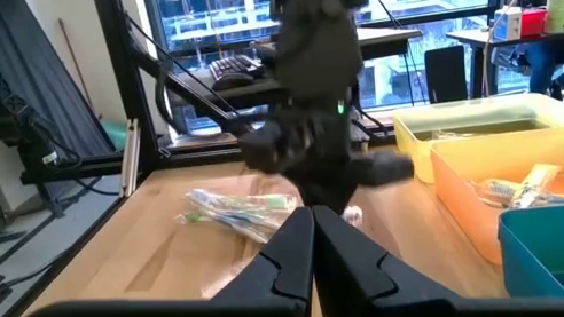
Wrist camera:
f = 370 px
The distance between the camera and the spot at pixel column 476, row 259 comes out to 37.4 cm.
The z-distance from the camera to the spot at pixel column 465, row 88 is 305.9 cm.
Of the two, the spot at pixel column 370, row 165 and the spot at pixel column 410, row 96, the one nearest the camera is the spot at pixel column 370, row 165.
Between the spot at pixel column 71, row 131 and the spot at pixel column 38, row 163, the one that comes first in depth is the spot at pixel column 38, row 163.
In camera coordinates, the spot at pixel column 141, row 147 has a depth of 70.7 cm.
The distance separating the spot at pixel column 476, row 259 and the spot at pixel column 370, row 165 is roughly 17.9 cm.
